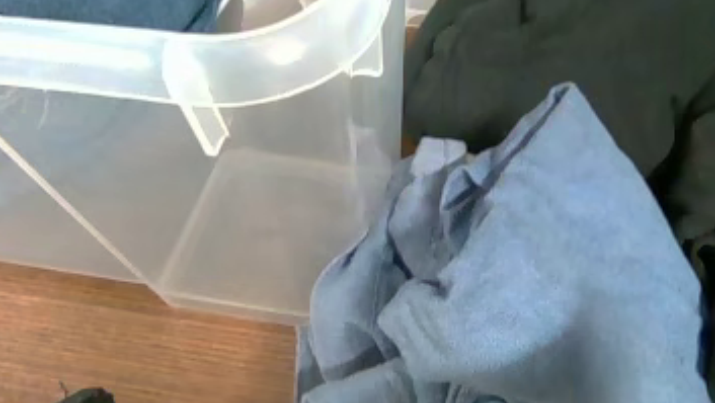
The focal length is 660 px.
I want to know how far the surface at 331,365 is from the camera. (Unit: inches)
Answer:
approx. 7.3 inches
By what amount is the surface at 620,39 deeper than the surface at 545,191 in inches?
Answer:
approx. 2.7 inches
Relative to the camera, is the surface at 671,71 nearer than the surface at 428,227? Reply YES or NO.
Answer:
NO
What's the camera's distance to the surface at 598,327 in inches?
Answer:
approx. 6.4 inches
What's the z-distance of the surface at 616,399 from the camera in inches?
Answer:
approx. 6.1 inches
